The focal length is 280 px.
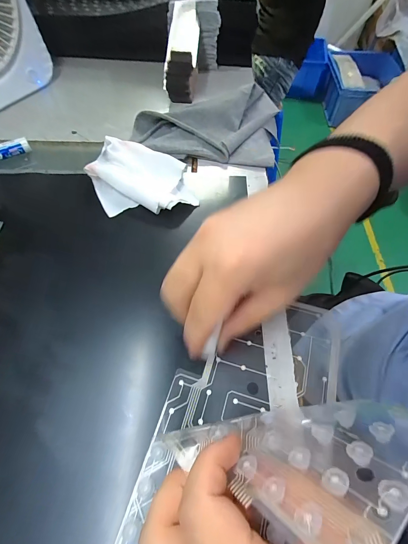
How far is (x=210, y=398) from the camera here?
194 millimetres

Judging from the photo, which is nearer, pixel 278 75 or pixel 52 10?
pixel 52 10

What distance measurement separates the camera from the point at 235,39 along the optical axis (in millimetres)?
430

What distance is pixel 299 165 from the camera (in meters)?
0.199

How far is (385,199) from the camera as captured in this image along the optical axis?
194mm

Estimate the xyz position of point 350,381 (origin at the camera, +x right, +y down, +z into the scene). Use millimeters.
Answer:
(173, 129, 332)

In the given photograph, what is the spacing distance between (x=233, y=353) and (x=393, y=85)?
0.275 m

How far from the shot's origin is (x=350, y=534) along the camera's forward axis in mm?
99

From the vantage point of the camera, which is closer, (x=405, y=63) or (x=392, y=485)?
(x=392, y=485)

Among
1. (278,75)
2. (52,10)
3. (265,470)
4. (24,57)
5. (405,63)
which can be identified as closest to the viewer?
(265,470)

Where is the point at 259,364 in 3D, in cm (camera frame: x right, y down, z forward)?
(4.1, 6.8, 20.6)

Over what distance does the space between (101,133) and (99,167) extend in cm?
10.2

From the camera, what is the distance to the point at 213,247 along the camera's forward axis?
146mm

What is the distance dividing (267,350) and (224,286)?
91 millimetres

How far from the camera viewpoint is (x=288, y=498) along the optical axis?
0.119 m

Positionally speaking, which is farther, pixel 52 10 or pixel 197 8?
pixel 52 10

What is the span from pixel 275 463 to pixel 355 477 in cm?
3.6

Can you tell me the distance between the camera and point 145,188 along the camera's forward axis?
28.9 cm

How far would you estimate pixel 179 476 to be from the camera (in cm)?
14.5

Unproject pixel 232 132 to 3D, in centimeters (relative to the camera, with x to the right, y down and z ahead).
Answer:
(3.5, -17.3, 34.8)

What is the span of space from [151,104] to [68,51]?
8.15 inches

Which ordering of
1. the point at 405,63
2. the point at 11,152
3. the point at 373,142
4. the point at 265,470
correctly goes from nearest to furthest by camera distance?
1. the point at 265,470
2. the point at 373,142
3. the point at 11,152
4. the point at 405,63

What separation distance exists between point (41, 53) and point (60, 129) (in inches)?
5.13
